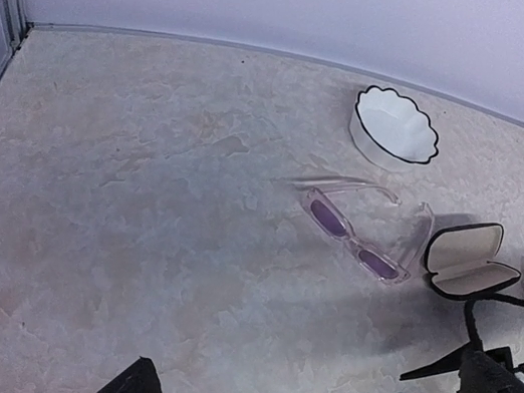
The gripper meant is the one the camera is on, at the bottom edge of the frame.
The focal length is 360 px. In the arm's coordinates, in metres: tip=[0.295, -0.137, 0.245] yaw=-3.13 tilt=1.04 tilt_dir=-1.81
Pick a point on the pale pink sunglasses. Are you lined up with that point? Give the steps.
Pale pink sunglasses: at (352, 241)
Going straight down, the gripper lands at: (211, 387)
Offset right in the image: about 0.141 m
Offset up in the image: about 0.159 m
Image right, in the arm's axes = (cos(yaw), sin(yaw)) = (cos(-3.13), sin(-3.13)) = (-1.000, -0.012)
Image up, in the arm's axes = (-sin(yaw), cos(yaw)) = (0.012, -1.000)
Move = offset right * image right + offset up * image up = 0.141 * (-1.000, -0.012) + 0.159 * (0.012, -1.000) = (-0.139, -0.161) m
Goal = tip + move = (0.295, -0.137) + (-0.139, -0.161) = (0.156, -0.298) m
Length of the move = sqrt((-0.139)^2 + (-0.161)^2) = 0.213 m
Lined up (within 0.02 m)? 0.213 >= 0.02, so no
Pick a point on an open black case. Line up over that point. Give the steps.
Open black case: at (471, 261)
Going straight down, the gripper lands at: (211, 387)
Offset right in the image: about 0.346 m
Offset up in the image: about 0.160 m
Image right, in the arm's axes = (cos(yaw), sin(yaw)) = (cos(-3.13), sin(-3.13)) = (-1.000, -0.012)
Image up, in the arm's axes = (-sin(yaw), cos(yaw)) = (0.012, -1.000)
Move = offset right * image right + offset up * image up = 0.346 * (-1.000, -0.012) + 0.160 * (0.012, -1.000) = (-0.344, -0.164) m
Goal = tip + move = (0.295, -0.137) + (-0.344, -0.164) = (-0.049, -0.301) m
Length of the move = sqrt((-0.344)^2 + (-0.164)^2) = 0.381 m
Lined up before moving (within 0.02 m)? 0.381 >= 0.02, so no
